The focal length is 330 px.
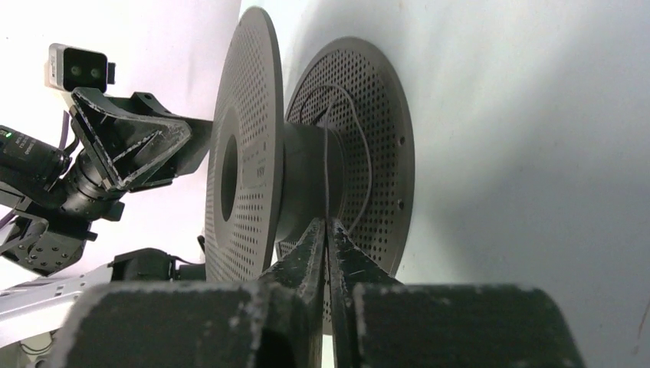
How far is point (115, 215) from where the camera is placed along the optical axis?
0.386 meters

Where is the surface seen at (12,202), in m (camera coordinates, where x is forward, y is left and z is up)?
(0.326, 0.315, -0.017)

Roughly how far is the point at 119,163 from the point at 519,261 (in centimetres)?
31.3

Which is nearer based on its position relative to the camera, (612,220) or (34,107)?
(612,220)

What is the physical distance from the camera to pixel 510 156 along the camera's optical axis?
10.8cm

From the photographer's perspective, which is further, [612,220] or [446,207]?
[446,207]

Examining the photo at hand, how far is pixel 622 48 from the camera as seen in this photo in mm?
83

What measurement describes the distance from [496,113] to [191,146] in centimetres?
27.9

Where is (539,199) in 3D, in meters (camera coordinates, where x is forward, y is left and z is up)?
(0.098, -0.064, -0.004)

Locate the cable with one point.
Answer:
(326, 168)

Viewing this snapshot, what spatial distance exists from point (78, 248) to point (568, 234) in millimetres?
449

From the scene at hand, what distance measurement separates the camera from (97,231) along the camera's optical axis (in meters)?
0.746

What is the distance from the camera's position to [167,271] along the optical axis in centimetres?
48.8

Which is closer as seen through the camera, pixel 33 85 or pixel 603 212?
pixel 603 212

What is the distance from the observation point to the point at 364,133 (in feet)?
0.604

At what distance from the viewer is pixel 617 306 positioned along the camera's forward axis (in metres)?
0.079

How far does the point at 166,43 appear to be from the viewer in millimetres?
628

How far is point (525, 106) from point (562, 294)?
0.057 m
